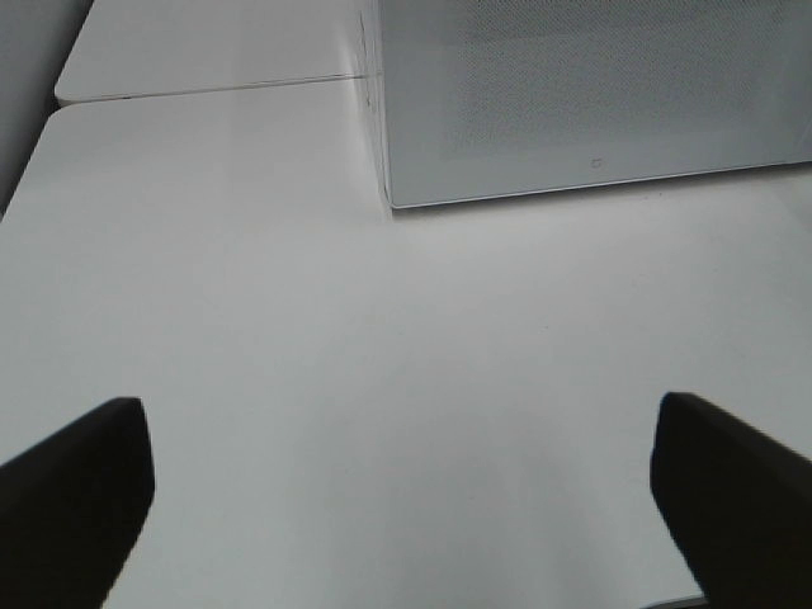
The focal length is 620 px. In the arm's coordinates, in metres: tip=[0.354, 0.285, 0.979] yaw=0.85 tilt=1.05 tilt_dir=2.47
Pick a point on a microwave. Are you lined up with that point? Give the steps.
Microwave: pixel (571, 88)
Going straight down, the gripper lands: below the image
Offset right in the image ≈ 0.104 m
Offset up in the image ≈ 0.310 m
Image right, in the arm's axes = (cos(yaw), sin(yaw)) = (cos(0.85), sin(0.85)) = (0.660, 0.751)
Image up, in the arm's axes = (-sin(yaw), cos(yaw)) = (-0.751, 0.660)
Move = offset right · image right + offset up · image up = 0.104 · (0.660, 0.751) + 0.310 · (-0.751, 0.660) = (-0.164, 0.283) m
Goal = tip + move = (0.354, 0.285) + (-0.164, 0.283) = (0.190, 0.568) m
Distance to move = √((-0.164)² + 0.283²) = 0.327 m
Lined up (within 0.02 m)? 0.327 ≥ 0.02, so no
